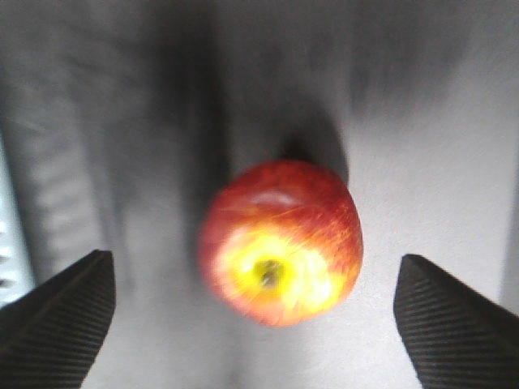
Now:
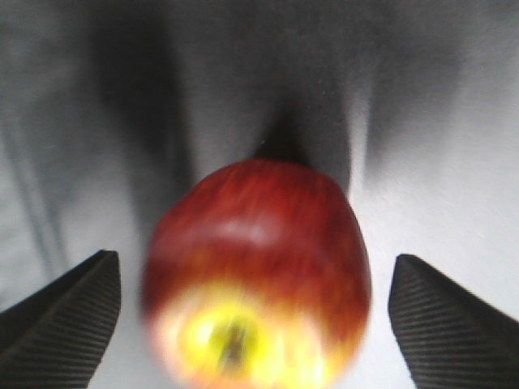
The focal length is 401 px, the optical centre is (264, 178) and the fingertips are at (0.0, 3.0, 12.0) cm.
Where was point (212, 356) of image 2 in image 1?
[253, 280]
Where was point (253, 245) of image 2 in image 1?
[285, 204]
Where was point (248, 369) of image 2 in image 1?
[279, 288]
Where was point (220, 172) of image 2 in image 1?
[259, 164]
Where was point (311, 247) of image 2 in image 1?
[322, 207]
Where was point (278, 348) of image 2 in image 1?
[300, 274]
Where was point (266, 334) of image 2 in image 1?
[292, 264]
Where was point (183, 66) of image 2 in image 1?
[228, 97]
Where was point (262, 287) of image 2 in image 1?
[291, 232]
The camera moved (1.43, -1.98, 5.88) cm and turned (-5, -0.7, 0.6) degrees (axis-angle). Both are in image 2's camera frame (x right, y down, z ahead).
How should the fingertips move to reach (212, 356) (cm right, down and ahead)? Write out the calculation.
In image 1: (253, 280)
Lens distortion: small
With the camera's turn undone = (253, 280) rotated by (5, 0.7, -0.6) degrees = (259, 244)
Disparity in y = 244 - 356 = -112 px
Pixels from centre = 244 - 178 = 66 px
Depth = (focal length * move down - pixels from centre * move ahead) / disparity = (401 * (-1.98) - 66 * 5.88) / (-112) = (-793.98 - 388.08) / (-112) = -1182.06 / (-112) = 10.6 cm
Right of the camera = (x - centre x) * depth / focal length = (212 - 264) * 10.6 / 401 = -1.4 cm
Down from the camera = (y - centre y) * depth / focal length = (356 - 178) * 10.6 / 401 = 4.7 cm
From the fingertips = (right, down, depth) - fingertips = (-1.4, 4.7, 10.6) - (0.0, 3.0, 12.0) = (-1.4, 1.7, -1.4) cm
Is that point where the fingertips would close? maybe
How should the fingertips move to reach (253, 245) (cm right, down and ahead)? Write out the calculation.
In image 1: (285, 204)
Lens distortion: small
With the camera's turn undone = (285, 204) rotated by (5, 0.7, -0.6) degrees = (290, 169)
Disparity in y = 169 - 245 = -76 px
Pixels from centre = 169 - 178 = -9 px
Depth = (focal length * move down - pixels from centre * move ahead) / disparity = (401 * (-1.98) - (-9) * 5.88) / (-76) = (-793.98 - (-52.92)) / (-76) = -741.06 / (-76) = 9.8 cm
Right of the camera = (x - centre x) * depth / focal length = (253 - 264) * 9.8 / 401 = -0.3 cm
Down from the camera = (y - centre y) * depth / focal length = (245 - 178) * 9.8 / 401 = 1.6 cm
From the fingertips = (right, down, depth) - fingertips = (-0.3, 1.6, 9.8) - (0.0, 3.0, 12.0) = (-0.3, -1.4, -2.2) cm
Is that point where the fingertips would close? no
